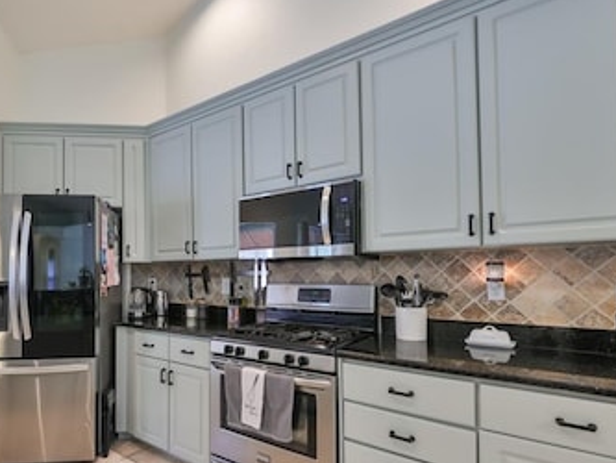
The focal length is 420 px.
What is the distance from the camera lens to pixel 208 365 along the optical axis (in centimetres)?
237

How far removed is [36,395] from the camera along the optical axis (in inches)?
92.3

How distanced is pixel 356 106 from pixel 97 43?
2.71m

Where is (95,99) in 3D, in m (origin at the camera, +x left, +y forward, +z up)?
(1.92, 3.60, 1.16)

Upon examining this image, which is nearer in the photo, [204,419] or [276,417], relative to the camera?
[276,417]

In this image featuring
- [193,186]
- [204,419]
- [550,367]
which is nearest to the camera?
[550,367]

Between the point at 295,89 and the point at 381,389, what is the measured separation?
1.70 metres

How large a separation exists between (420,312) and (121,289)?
225 cm

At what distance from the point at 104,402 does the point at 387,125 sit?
2413mm

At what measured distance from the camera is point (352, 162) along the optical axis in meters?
2.32

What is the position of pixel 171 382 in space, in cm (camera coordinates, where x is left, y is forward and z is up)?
(89, 253, -98)

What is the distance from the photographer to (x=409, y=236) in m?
2.14

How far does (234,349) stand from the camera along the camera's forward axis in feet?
7.19

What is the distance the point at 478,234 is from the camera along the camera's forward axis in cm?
199

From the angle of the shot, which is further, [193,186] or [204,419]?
[193,186]

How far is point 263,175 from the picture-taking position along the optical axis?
103 inches

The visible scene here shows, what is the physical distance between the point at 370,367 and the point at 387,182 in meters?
0.91

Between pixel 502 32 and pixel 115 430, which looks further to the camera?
pixel 115 430

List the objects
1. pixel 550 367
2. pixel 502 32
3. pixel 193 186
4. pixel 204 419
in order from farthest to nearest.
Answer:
1. pixel 193 186
2. pixel 204 419
3. pixel 502 32
4. pixel 550 367

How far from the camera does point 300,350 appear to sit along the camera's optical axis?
199 cm

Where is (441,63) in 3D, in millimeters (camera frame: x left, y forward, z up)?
(-567, 2114, 739)

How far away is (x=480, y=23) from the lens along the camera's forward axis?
2.04m

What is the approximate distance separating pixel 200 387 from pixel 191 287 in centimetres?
103
